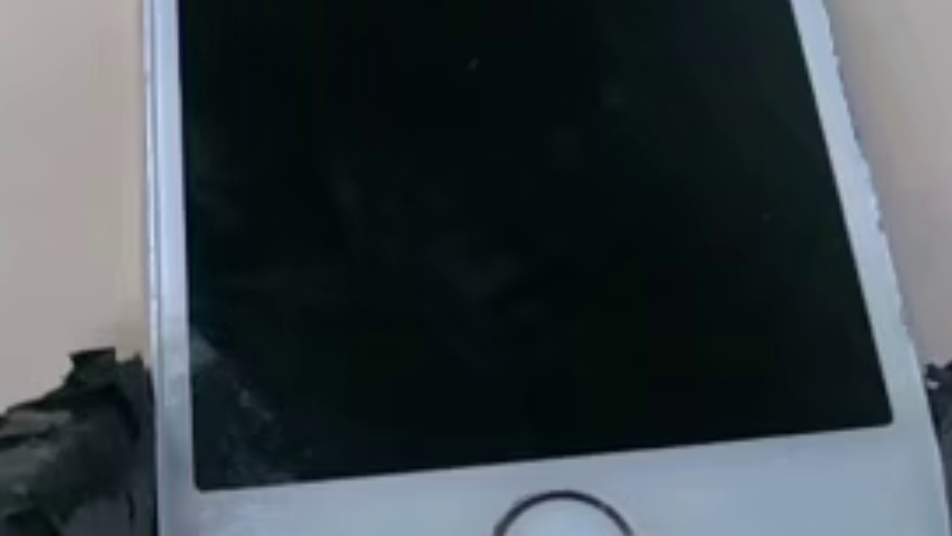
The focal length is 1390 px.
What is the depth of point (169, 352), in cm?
9.9
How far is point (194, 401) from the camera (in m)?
0.10
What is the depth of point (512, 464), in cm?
9.4
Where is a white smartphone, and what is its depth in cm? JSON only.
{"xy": [544, 408], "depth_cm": 9.6}
